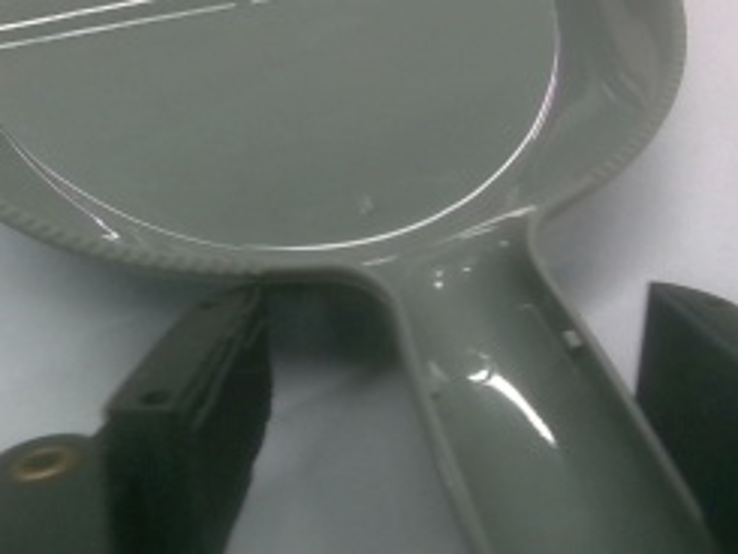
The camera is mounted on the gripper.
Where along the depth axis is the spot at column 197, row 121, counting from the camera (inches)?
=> around 6 inches
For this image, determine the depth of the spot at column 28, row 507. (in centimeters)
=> around 6 centimeters
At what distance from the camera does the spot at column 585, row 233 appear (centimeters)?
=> around 15 centimeters
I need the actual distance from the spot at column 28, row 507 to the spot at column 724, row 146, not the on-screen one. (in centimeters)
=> around 17 centimeters
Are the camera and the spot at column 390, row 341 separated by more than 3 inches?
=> yes
